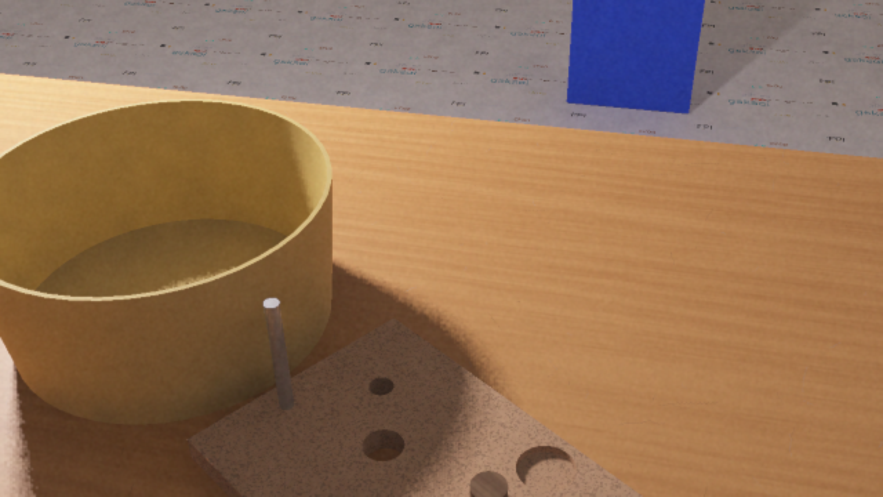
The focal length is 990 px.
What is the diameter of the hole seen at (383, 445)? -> 0.8in.
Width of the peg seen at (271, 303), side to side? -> 0.3in.
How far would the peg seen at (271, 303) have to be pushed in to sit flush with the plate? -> 2.6in.
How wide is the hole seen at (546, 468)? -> 1.1in.
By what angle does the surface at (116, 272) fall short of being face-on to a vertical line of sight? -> 0°.
